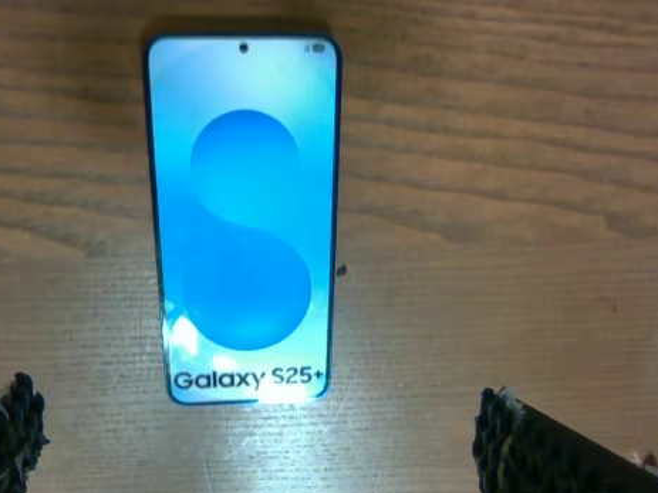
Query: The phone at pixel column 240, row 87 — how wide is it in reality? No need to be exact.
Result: approximately 7 cm
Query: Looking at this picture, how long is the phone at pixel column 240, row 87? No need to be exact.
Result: approximately 16 cm
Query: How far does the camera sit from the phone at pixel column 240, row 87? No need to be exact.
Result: approximately 18 cm
